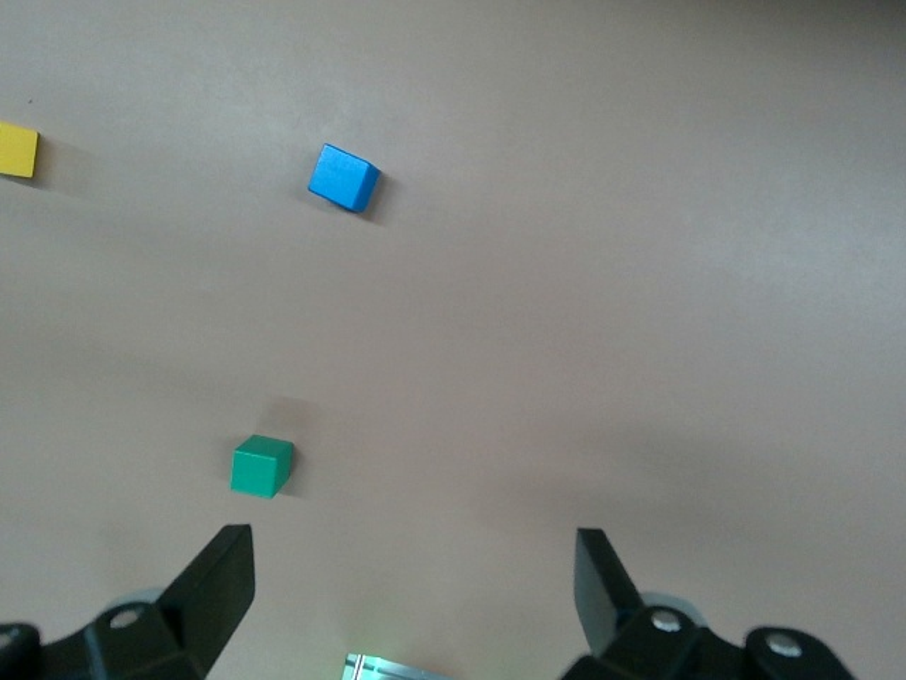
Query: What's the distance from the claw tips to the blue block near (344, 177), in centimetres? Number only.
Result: 43.9
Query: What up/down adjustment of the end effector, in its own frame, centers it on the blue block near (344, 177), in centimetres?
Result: 17.5 up
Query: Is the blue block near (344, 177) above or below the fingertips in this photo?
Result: above
